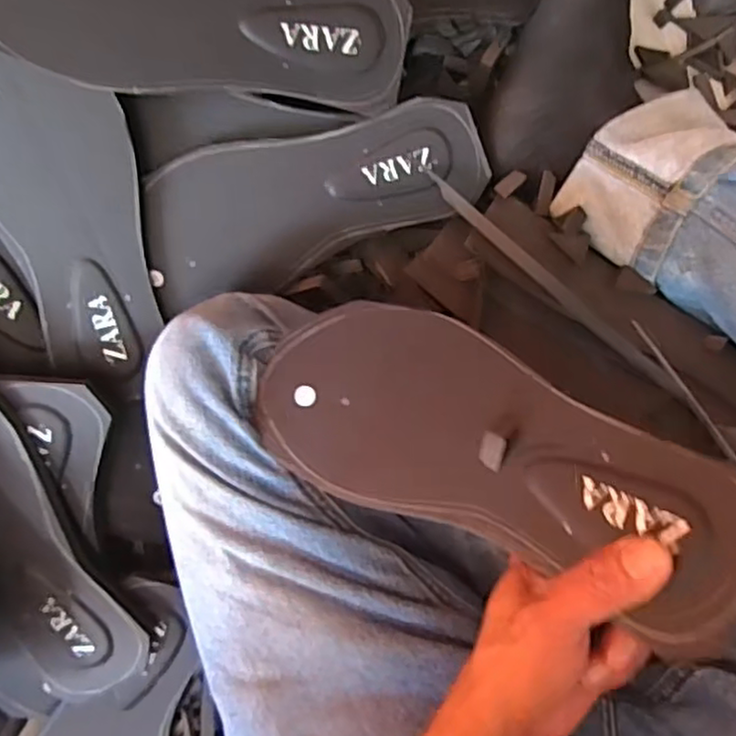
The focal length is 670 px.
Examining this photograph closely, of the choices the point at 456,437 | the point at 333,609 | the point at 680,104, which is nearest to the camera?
the point at 456,437

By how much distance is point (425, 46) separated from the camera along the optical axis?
0.455 metres

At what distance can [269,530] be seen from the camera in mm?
371

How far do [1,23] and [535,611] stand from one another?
0.389 metres

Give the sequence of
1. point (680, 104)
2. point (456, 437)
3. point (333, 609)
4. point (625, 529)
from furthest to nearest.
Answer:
point (680, 104) → point (333, 609) → point (456, 437) → point (625, 529)

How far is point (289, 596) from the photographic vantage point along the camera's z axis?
374 mm

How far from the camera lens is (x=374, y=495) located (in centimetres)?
34.1

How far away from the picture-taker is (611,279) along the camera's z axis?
0.415 m

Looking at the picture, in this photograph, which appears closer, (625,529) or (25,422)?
(625,529)

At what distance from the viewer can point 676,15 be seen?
456mm

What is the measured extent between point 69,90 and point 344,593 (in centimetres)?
31.7

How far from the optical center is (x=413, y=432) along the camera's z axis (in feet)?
1.113

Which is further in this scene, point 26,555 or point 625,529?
point 26,555

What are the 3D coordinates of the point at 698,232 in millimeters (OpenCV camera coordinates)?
(194, -80, 378)

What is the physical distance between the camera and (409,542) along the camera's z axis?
404 mm

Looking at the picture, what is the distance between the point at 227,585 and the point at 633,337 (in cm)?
27.8

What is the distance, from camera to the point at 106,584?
0.465m

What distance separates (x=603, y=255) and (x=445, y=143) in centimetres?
12.5

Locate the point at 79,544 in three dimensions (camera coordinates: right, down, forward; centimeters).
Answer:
(-18.6, 11.4, 46.0)

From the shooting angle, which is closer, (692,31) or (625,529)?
(625,529)

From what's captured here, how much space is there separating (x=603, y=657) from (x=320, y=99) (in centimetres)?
33.8

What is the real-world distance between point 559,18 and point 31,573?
49.2cm

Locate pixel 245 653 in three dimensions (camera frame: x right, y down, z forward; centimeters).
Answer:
(-6.6, 15.5, 38.2)
